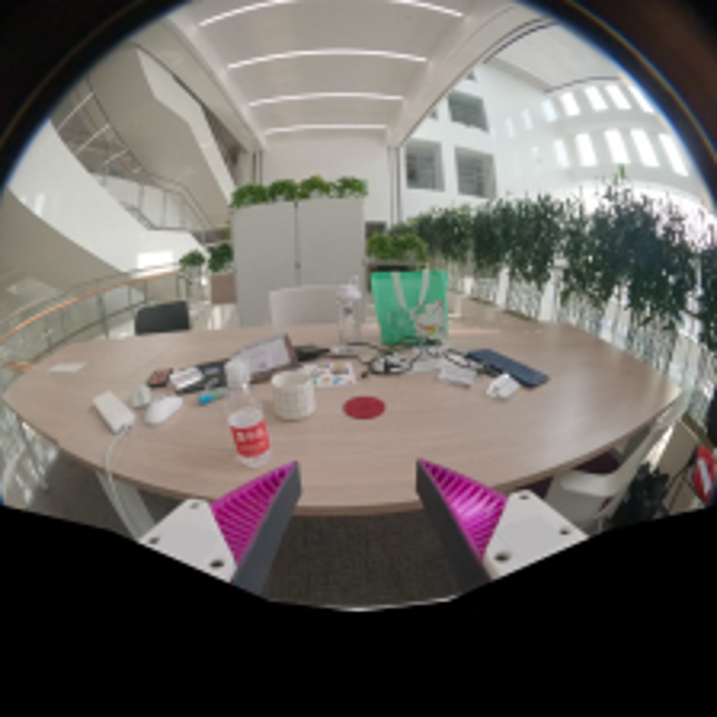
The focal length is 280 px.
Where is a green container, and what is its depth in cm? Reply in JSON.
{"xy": [411, 308], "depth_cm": 92.8}
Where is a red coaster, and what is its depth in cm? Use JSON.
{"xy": [363, 408], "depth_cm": 59.8}
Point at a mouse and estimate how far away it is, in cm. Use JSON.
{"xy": [158, 411], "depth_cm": 50.1}
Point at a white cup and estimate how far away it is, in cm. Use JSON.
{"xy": [296, 398], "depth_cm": 53.3}
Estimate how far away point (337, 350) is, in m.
0.904
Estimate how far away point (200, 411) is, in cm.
56.8
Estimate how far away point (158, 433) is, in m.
0.468
